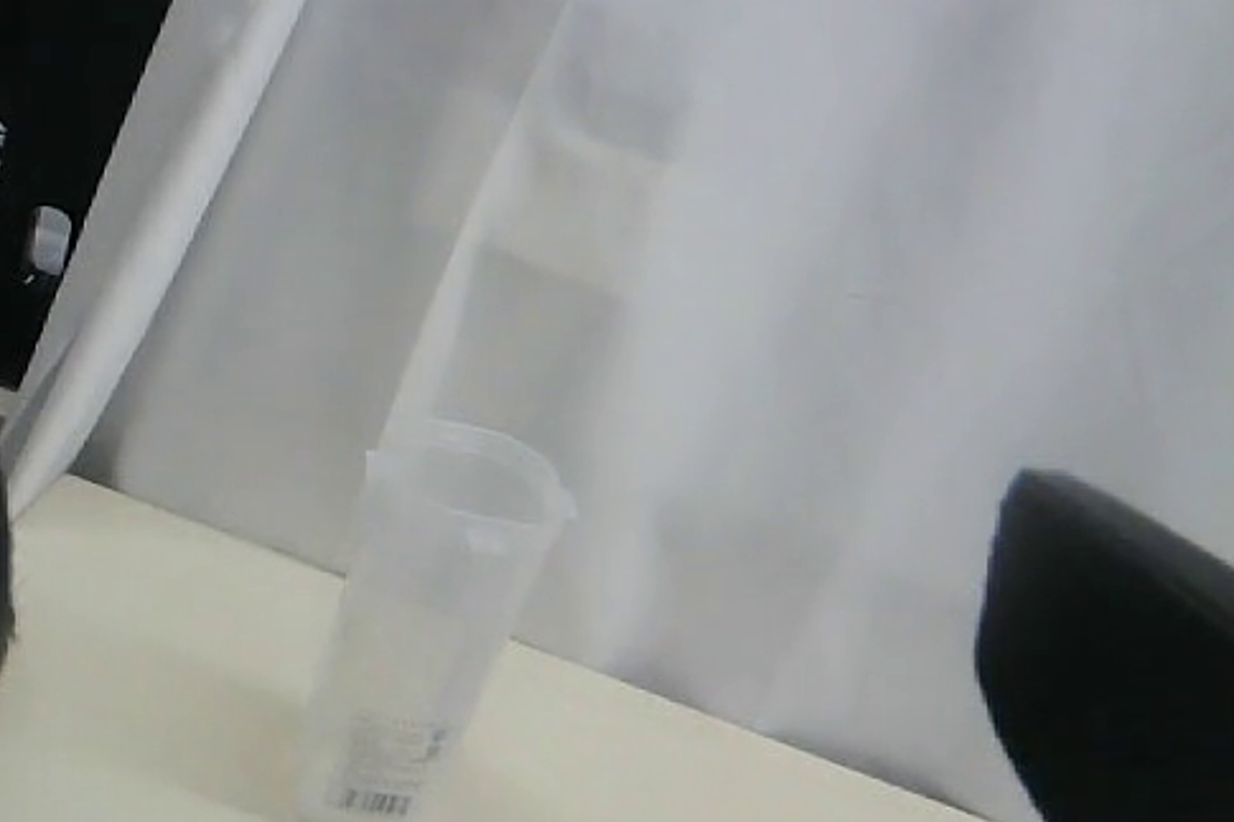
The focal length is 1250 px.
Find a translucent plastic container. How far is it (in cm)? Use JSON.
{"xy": [464, 589], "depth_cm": 49.0}
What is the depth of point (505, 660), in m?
0.70
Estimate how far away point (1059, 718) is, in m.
0.10
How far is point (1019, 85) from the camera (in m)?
0.60
